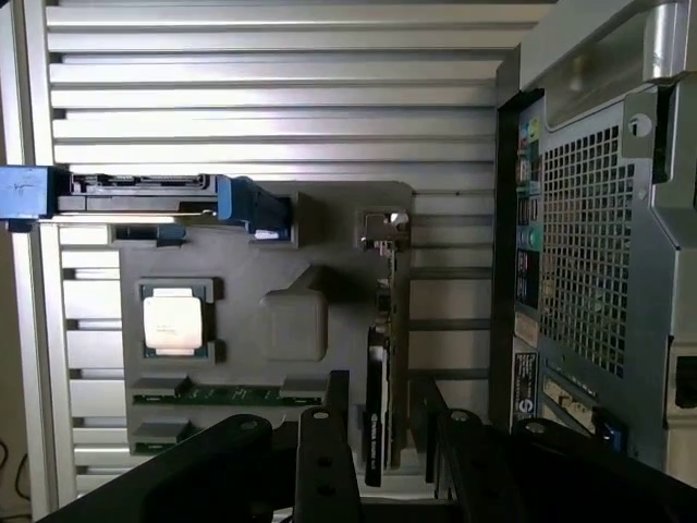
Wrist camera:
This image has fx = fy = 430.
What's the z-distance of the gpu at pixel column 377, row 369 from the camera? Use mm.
249
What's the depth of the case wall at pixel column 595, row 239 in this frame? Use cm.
20.6
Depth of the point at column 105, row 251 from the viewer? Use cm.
32.7
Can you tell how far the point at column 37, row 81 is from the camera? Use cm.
31.9
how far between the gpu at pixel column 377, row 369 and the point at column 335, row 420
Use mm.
144
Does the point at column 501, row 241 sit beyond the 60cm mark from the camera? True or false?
False.
